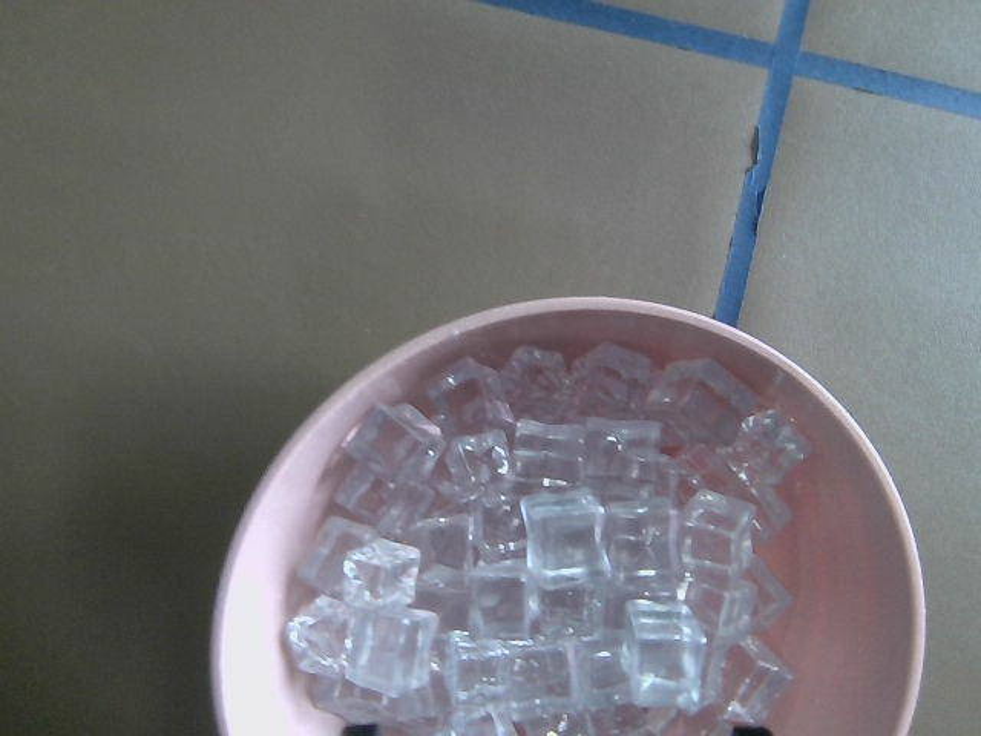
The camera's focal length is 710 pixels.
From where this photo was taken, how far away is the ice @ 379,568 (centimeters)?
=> 23.1
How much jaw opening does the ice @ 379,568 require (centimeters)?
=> 2.4
